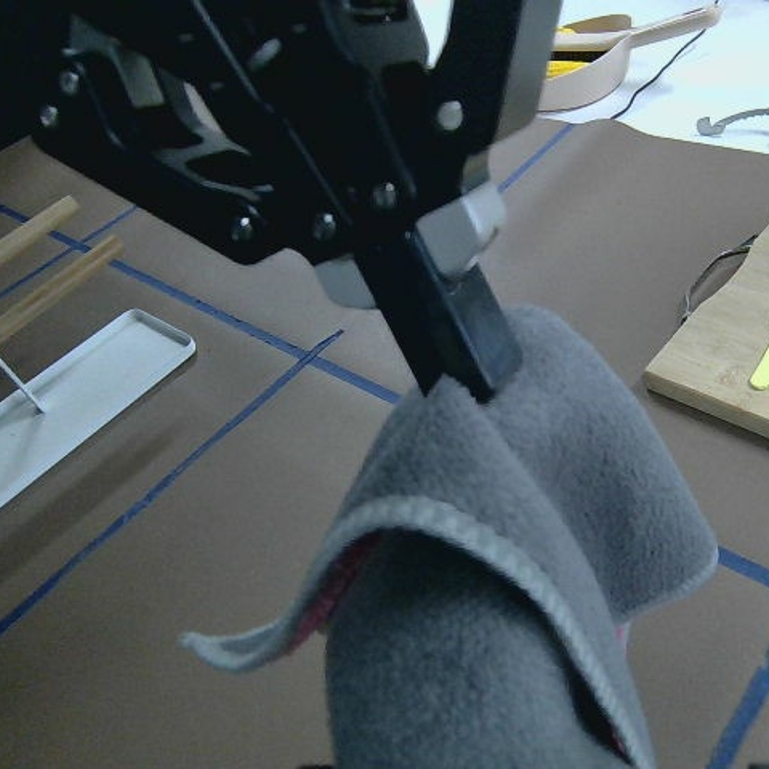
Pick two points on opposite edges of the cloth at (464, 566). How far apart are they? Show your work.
Real span: about 8.8 cm
Endpoints: (360, 470), (647, 735)
Apparent span = sqrt((647 - 360)^2 + (735 - 470)^2) = 391 px
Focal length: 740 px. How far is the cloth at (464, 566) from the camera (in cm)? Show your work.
Distance = focal length * real span / apparent span = 740 * 8.8 / 391 = 16.7 cm
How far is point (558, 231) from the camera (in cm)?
65.9
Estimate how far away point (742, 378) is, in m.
0.475
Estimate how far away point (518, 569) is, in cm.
15.3
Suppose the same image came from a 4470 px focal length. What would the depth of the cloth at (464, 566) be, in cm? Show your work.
Distance = focal length * real span / apparent span = 4470 * 8.8 / 391 = 100.6 cm
